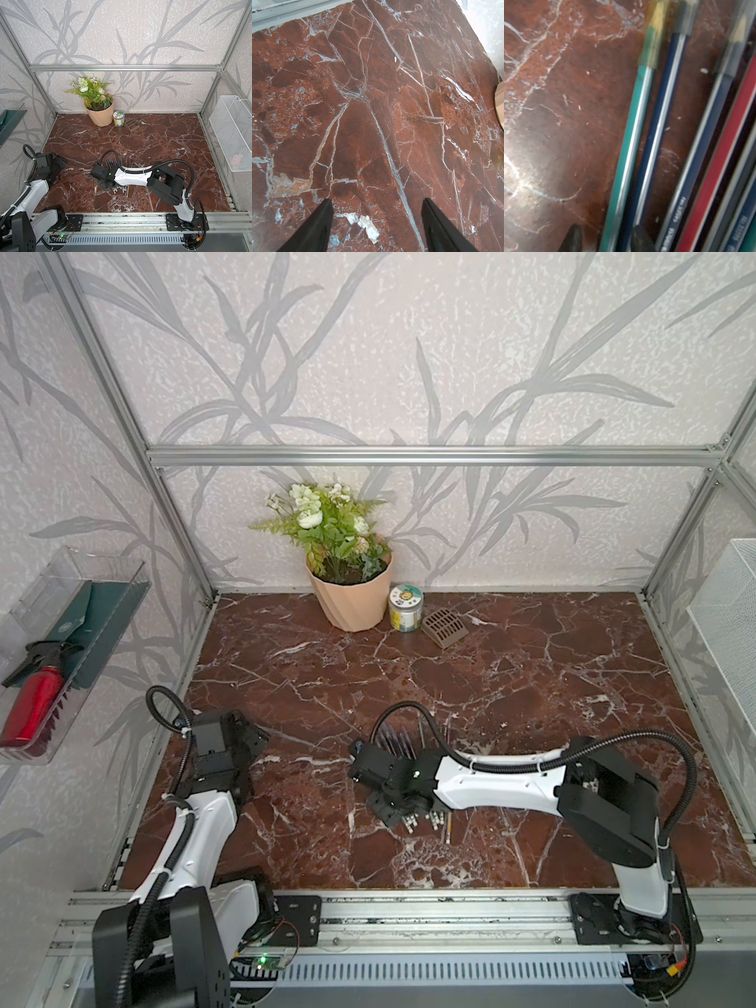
[request] Can you measure the pencils near (729, 149) to pixel (739, 126)?
[reply] 1.1 cm.
[request] How far is the pencils near (729, 149) from me, looking through this camera?
A. 1.3 cm
B. 5.4 cm
C. 10.8 cm
D. 2.7 cm
[reply] C. 10.8 cm
[request] Need depth of pixel (739, 126) from the camera.
A. 3.2 cm
B. 5.9 cm
C. 19.7 cm
D. 10.8 cm
[reply] D. 10.8 cm
[request] From where this photo was taken, how far away is pixel (728, 41)?
A. 18.9 cm
B. 10.6 cm
[reply] B. 10.6 cm
[request] Tell me how far into the scene pixel (619, 68) sits, measured from the camera.
A. 10.3 cm
B. 4.7 cm
C. 2.2 cm
D. 22.5 cm
[reply] A. 10.3 cm
[request] How far is it from pixel (699, 55) over to pixel (655, 39)?
A. 4.0 cm
B. 11.5 cm
C. 6.8 cm
D. 2.3 cm
[reply] D. 2.3 cm
